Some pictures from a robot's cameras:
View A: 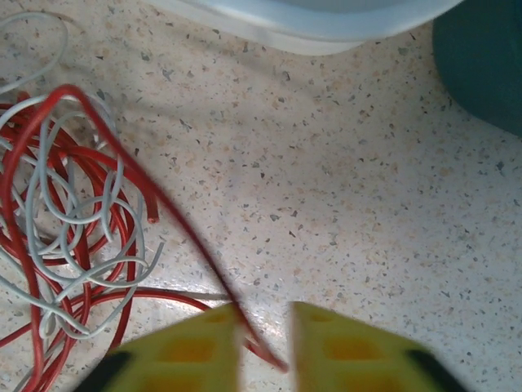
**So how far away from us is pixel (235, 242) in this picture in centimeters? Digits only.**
15.6

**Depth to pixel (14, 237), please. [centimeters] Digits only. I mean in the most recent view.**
12.8

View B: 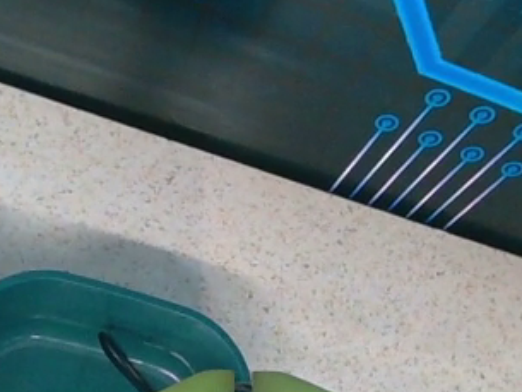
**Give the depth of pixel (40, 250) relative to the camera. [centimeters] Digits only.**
43.8

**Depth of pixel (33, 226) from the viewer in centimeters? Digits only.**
44.5

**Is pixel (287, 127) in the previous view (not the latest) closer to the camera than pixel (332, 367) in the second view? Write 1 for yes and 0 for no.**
1

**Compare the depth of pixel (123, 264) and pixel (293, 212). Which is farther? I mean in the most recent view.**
pixel (293, 212)

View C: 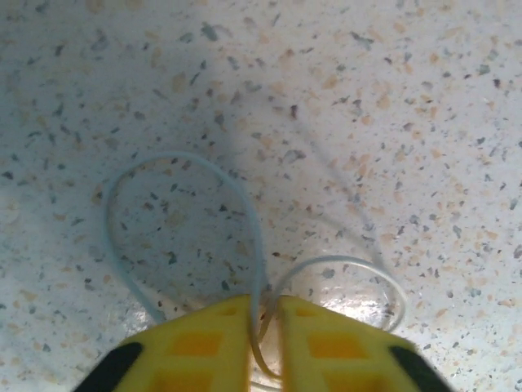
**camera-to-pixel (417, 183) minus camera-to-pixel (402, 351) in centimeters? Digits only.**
3.2

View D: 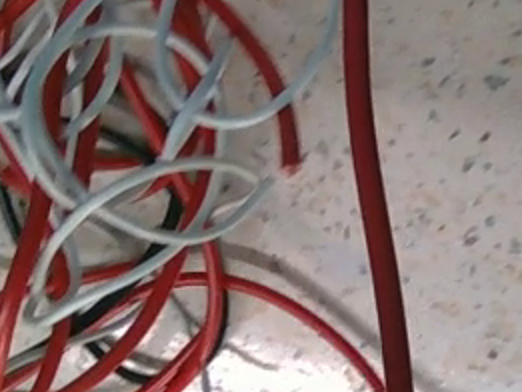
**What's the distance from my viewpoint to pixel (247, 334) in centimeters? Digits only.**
19.0

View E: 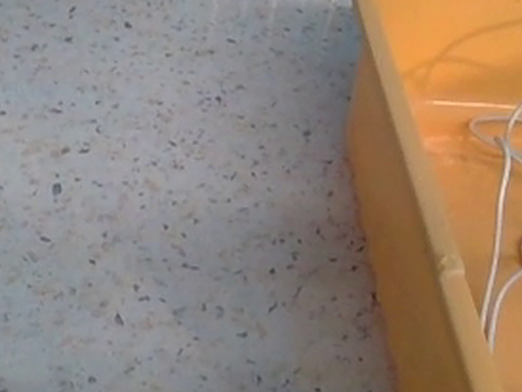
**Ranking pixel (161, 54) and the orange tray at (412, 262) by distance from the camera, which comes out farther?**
pixel (161, 54)

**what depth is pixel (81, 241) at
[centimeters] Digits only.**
22.6

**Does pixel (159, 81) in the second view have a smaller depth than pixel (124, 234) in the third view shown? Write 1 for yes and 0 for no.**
0

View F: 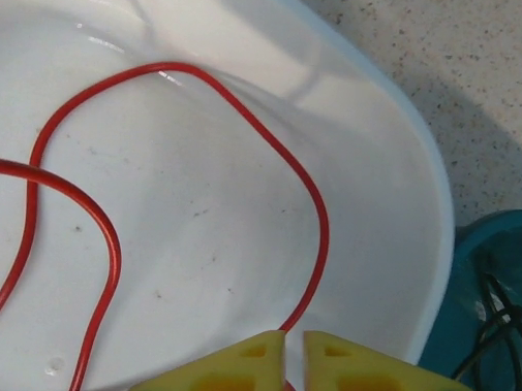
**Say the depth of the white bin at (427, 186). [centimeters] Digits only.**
11.7

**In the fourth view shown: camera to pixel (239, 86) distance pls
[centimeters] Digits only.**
18.0

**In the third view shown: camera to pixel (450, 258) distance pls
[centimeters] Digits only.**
9.8

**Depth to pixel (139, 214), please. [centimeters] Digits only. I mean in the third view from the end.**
18.9

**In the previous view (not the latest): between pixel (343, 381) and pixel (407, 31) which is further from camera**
pixel (407, 31)

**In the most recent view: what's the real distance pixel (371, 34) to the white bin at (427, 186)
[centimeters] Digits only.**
10.5

